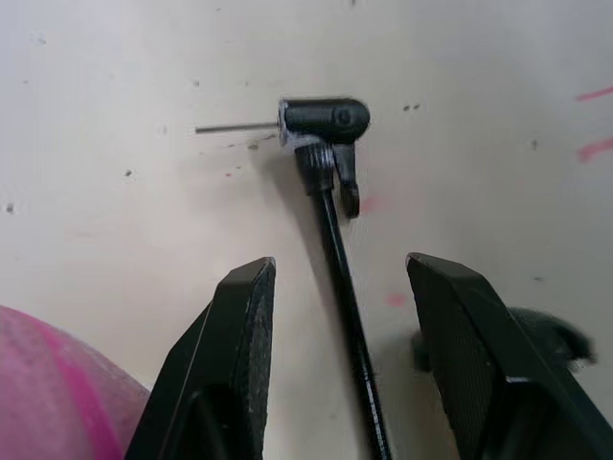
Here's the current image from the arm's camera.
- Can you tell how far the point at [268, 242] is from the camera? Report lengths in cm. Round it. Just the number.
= 14
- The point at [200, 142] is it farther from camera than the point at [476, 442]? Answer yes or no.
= yes
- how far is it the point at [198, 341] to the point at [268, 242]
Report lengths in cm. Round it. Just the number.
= 8
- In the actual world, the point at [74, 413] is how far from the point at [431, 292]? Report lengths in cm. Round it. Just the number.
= 8
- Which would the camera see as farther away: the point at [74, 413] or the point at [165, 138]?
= point at [165, 138]
